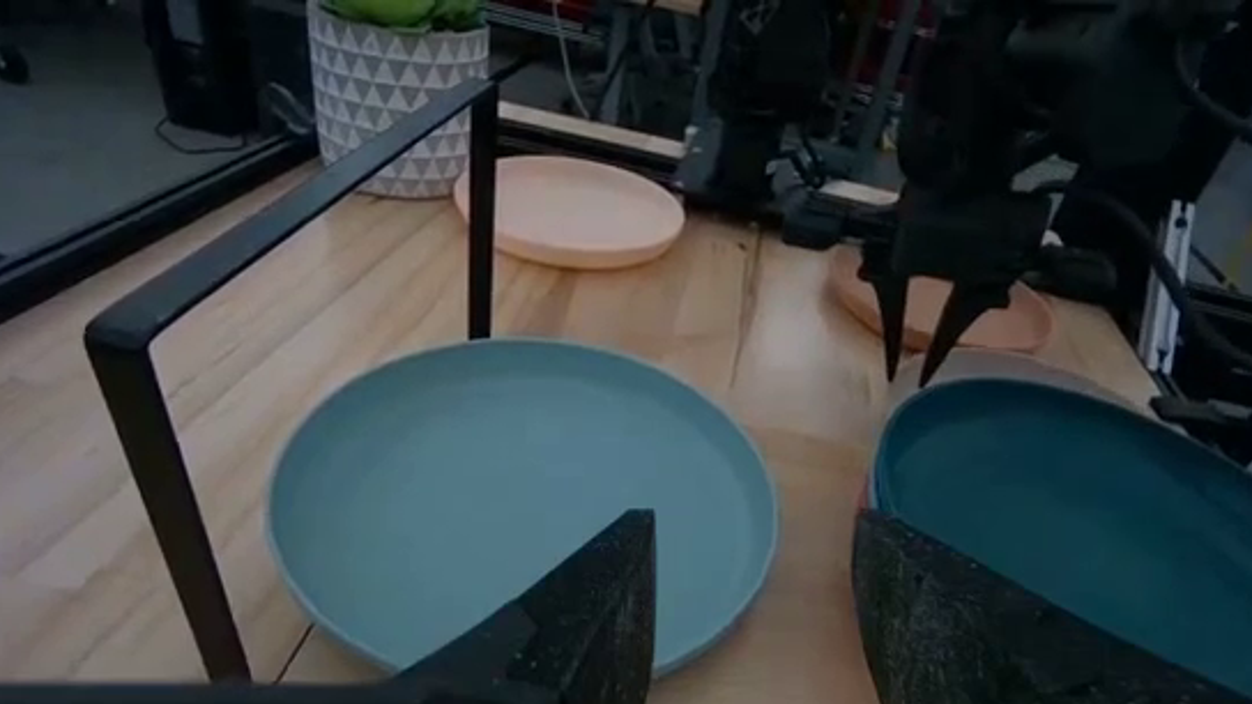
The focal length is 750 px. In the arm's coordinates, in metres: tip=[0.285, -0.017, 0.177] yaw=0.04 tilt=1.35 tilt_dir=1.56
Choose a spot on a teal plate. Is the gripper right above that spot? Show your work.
Teal plate: at (486, 447)
Going straight down, the gripper lands: below the picture
Gap right in the picture ≈ -0.076 m
Gap up in the picture ≈ 0.173 m
Picture right, in the arm's axes = (cos(yaw), sin(yaw)) = (cos(0.04), sin(0.04)) = (0.999, 0.040)
Picture up, in the arm's axes = (-sin(yaw), cos(yaw)) = (-0.040, 0.999)
Move = gap right × picture right + gap up × picture up = -0.076 × (0.999, 0.040) + 0.173 × (-0.040, 0.999) = (-0.083, 0.170) m
New position = tip + move = (0.285, -0.017) + (-0.083, 0.170) = (0.202, 0.153) m
Distance to move = √((-0.083)² + 0.170²) = 0.189 m
Lined up (within 0.02 m)? 0.189 ≥ 0.02, so no
